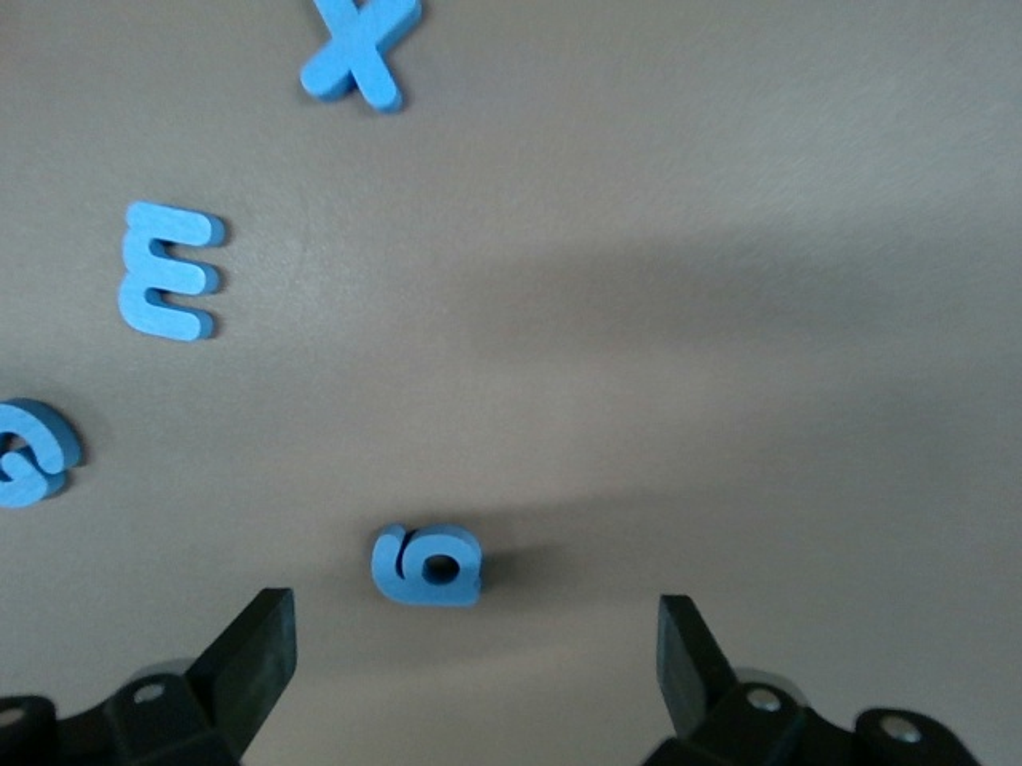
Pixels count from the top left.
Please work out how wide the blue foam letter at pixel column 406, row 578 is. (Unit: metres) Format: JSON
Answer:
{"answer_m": 0.033}
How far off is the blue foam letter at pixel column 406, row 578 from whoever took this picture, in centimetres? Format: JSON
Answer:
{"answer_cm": 19.1}
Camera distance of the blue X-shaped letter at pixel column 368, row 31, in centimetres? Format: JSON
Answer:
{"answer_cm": 16.3}
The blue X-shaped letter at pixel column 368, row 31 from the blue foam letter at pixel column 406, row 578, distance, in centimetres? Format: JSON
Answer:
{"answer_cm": 15.6}
